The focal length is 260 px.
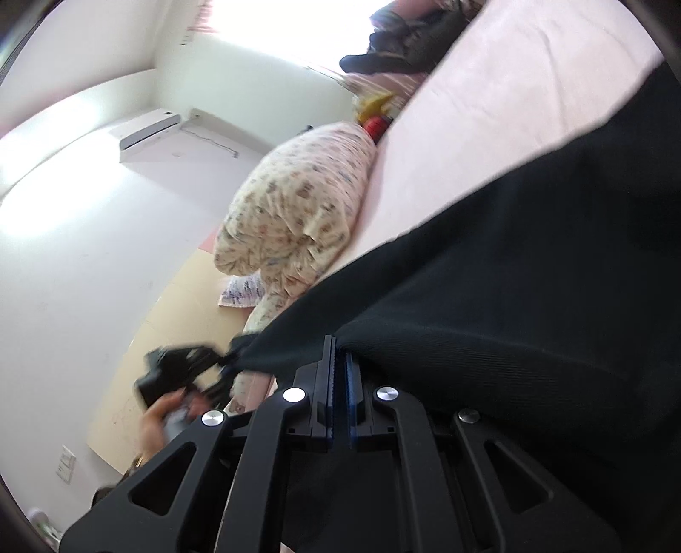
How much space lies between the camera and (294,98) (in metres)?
1.967

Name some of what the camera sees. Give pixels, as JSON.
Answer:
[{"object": "pants", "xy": [511, 298]}]

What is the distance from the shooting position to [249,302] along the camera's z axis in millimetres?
1150

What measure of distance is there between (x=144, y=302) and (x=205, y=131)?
6.685ft

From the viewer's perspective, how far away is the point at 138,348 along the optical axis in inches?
34.58

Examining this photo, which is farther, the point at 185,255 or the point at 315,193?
the point at 185,255

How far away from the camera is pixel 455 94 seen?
42.1cm

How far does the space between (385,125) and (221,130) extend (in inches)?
70.71

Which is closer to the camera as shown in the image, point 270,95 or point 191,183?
point 191,183

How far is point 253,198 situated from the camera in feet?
2.172

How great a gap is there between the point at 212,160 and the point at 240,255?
173.0 cm

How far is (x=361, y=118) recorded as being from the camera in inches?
60.46

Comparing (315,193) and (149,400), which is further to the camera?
(315,193)

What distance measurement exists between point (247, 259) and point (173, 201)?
46.99 inches

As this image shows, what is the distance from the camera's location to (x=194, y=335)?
1.023m

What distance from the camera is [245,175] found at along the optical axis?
2076 mm

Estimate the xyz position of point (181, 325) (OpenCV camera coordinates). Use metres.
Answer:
(-0.729, 0.223, 1.027)

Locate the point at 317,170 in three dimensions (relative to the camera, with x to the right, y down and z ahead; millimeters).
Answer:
(-57, -263, 614)
